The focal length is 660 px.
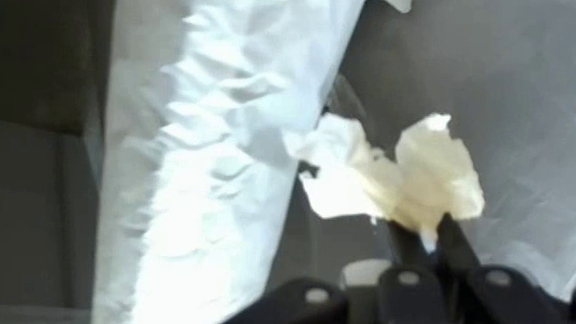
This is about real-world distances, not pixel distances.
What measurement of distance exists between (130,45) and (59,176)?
0.735m

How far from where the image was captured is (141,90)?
22.5cm

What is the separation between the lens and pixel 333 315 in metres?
0.118

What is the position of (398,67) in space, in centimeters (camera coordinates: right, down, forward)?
(8.8, -7.5, 52.1)

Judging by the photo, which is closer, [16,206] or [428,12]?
[428,12]

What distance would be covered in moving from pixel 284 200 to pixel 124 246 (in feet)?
0.254

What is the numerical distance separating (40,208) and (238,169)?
64.5cm

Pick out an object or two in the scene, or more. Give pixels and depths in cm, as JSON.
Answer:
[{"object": "crumpled white paper", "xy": [396, 178], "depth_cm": 15.9}]

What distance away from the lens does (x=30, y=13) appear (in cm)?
96.0

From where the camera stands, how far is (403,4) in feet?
1.711

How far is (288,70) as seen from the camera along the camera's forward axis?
24.4 centimetres

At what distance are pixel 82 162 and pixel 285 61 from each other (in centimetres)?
77.1

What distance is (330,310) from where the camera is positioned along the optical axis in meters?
0.117

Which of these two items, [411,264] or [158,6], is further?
[158,6]

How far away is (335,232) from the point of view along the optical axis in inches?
18.19

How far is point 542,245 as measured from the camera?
15.66 inches

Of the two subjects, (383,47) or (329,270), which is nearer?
(329,270)

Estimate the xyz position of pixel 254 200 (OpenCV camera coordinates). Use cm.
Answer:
(-1.4, 1.6, 26.9)
